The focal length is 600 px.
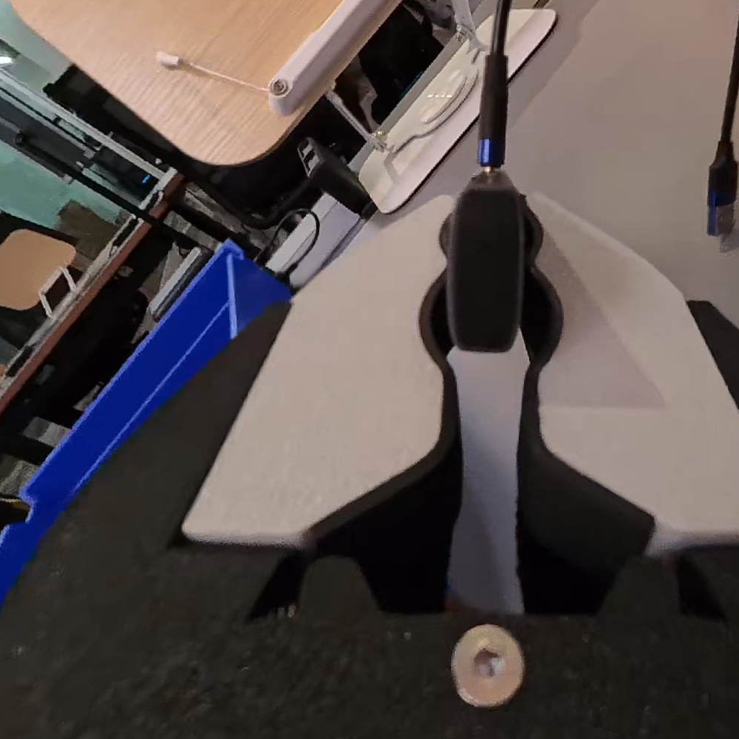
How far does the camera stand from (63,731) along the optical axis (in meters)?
0.062

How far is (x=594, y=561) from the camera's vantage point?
0.073 m

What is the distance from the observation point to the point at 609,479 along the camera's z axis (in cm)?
6.8

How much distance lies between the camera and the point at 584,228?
10.4 centimetres

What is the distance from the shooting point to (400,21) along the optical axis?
6.421ft

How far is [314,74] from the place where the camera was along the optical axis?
0.394m

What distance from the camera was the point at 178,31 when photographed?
1.378 ft

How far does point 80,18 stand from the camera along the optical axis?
0.432 metres
